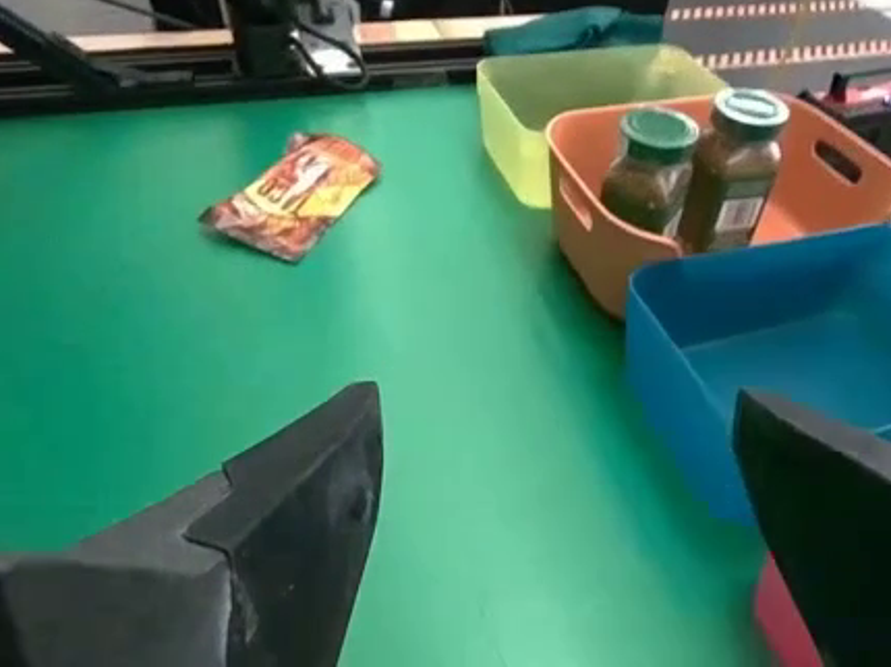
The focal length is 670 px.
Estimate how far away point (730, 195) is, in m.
0.41
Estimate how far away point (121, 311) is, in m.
0.39
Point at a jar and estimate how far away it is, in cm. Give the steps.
Location: (647, 177)
Opposite edges: (616, 160), (689, 178)
Span in the image = sqrt((689 - 616)^2 + (178 - 160)^2) = 75 px
Real span: about 4.2 cm
Distance = focal length * real span / span in the image = 670 * 4.2 / 75 = 37.5 cm
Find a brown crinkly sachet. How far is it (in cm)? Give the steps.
Location: (278, 214)
Opposite edges: (268, 171), (327, 229)
Span in the image = sqrt((327 - 268)^2 + (229 - 171)^2) = 83 px
Real span: about 6.0 cm
Distance = focal length * real span / span in the image = 670 * 6.0 / 83 = 48.4 cm
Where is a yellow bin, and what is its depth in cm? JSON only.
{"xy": [531, 88], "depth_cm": 55.8}
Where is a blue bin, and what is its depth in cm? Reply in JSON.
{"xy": [831, 317], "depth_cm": 42.3}
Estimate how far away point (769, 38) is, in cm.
323.6
